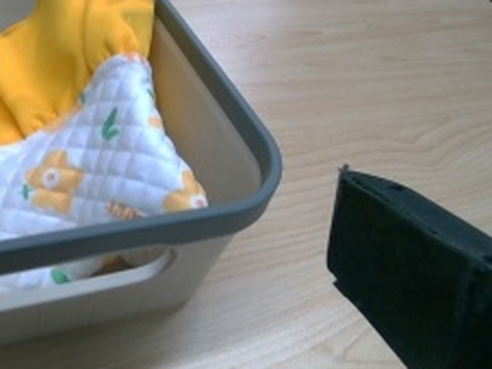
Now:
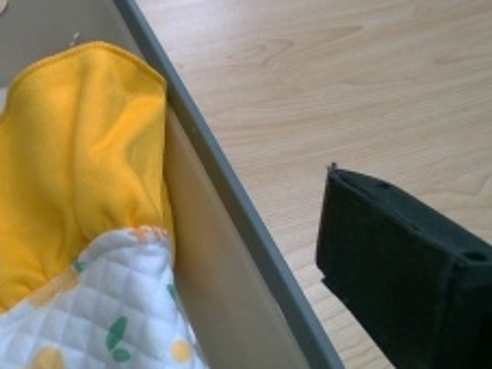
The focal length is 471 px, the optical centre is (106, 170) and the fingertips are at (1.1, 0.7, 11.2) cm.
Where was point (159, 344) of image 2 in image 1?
[140, 116]
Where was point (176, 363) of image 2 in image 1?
[151, 127]
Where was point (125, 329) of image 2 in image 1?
[116, 116]
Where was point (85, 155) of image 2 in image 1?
[94, 12]
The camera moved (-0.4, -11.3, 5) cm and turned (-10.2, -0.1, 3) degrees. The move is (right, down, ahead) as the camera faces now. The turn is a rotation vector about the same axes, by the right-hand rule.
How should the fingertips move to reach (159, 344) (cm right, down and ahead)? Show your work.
In image 1: (140, 116)
Lens distortion: small
Corrected for the turn = (140, 116) rotated by (10.2, 0.1, -3) degrees = (137, 27)
Disparity in y = 27 − 344 = -317 px
Pixels from centre = 27 − 170 = -143 px
Depth = (focal length × move down − pixels from centre × move ahead) / disparity = (471 × (-11.3) − (-143) × 5) / (-317) = (-5322.3 − (-715)) / (-317) = -4607.3 / (-317) = 14.5 cm
Right of the camera = (x − centre x) × depth / focal length = (159 − 106) × 14.5 / 471 = 1.6 cm
Down from the camera = (y − centre y) × depth / focal length = (344 − 170) × 14.5 / 471 = 5.4 cm
From the fingertips = (right, down, depth) − fingertips = (1.6, 5.4, 14.5) − (1.1, 0.7, 11.2) = (0.5, 4.7, 3.3) cm
Between the fingers? no
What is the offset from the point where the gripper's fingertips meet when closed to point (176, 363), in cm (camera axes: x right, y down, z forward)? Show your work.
In image 1: (151, 127)
Lens distortion: small
Corrected for the turn = (151, 127) rotated by (10.2, 0.1, -3) degrees = (149, 38)
Disparity in y = 38 − 363 = -325 px
Pixels from centre = 38 − 170 = -132 px
Depth = (focal length × move down − pixels from centre × move ahead) / disparity = (471 × (-11.3) − (-132) × 5) / (-325) = (-5322.3 − (-660)) / (-325) = -4662.3 / (-325) = 14.3 cm
Right of the camera = (x − centre x) × depth / focal length = (176 − 106) × 14.3 / 471 = 2.1 cm
Down from the camera = (y − centre y) × depth / focal length = (363 − 170) × 14.3 / 471 = 5.9 cm
From the fingertips = (right, down, depth) − fingertips = (2.1, 5.9, 14.3) − (1.1, 0.7, 11.2) = (1.0, 5.2, 3.1) cm
Between the fingers? no
